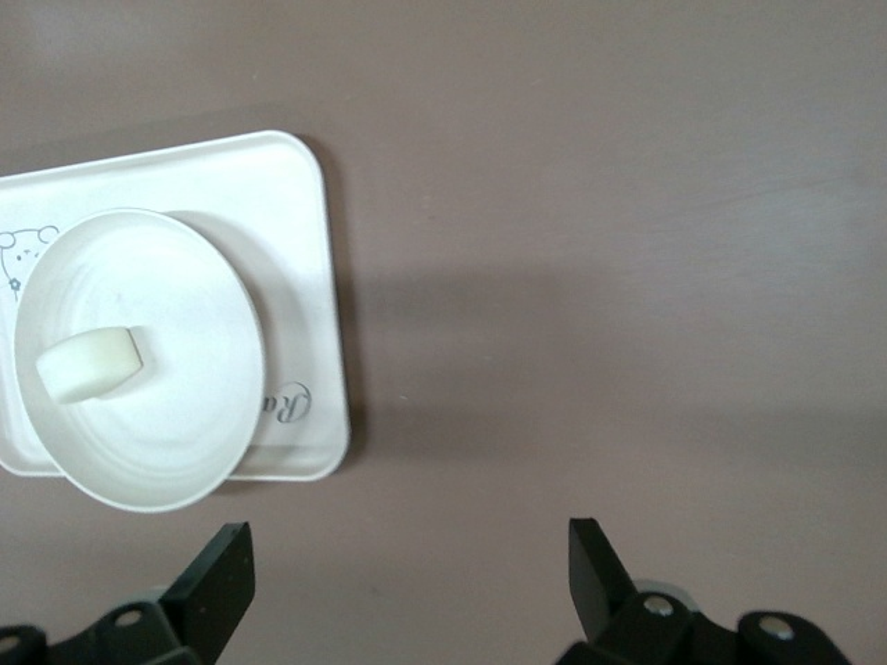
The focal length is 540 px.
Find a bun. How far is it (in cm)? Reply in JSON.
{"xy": [89, 362], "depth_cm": 34.8}
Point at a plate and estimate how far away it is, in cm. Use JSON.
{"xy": [180, 417], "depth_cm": 37.5}
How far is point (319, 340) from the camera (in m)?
0.34
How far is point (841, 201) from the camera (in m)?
0.27
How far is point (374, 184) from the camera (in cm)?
32.4
